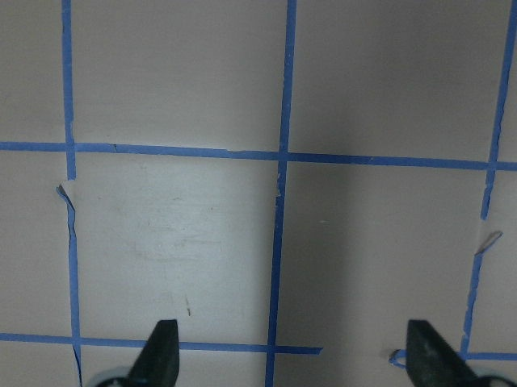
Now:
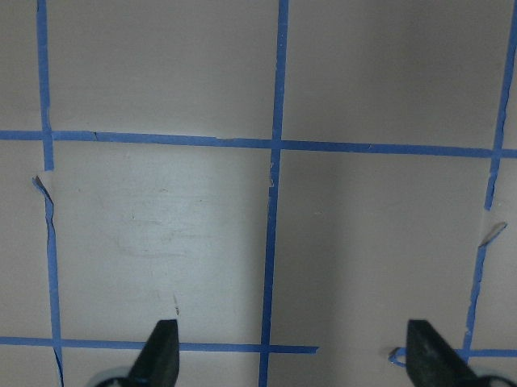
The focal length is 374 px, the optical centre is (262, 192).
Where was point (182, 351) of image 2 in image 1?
[192, 351]
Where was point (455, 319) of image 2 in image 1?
[452, 323]
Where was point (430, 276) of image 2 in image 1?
[428, 281]
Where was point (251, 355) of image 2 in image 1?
[258, 355]
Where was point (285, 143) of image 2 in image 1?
[291, 156]
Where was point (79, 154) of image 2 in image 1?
[99, 165]
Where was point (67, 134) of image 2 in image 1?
[88, 146]
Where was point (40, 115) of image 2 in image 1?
[64, 129]
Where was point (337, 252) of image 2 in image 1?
[340, 258]
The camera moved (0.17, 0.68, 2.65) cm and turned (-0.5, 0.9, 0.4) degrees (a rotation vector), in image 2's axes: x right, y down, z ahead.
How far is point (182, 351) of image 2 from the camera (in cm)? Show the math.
Same point in image 1: (192, 351)
Lens distortion: small
Without the rotation = (192, 351) rotated by (0.5, -0.9, -0.4) degrees = (187, 348)
Disparity in x = 187 - 182 = 5 px, too small to triangulate
Depth ≈ 44.2 cm
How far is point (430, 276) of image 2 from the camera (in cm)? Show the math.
Same point in image 1: (428, 281)
Lens distortion: small
Without the rotation = (428, 281) rotated by (0.5, -0.9, -0.4) degrees = (421, 276)
Disparity in x = 421 - 430 = -9 px, too small to triangulate
Depth ≈ 43.2 cm
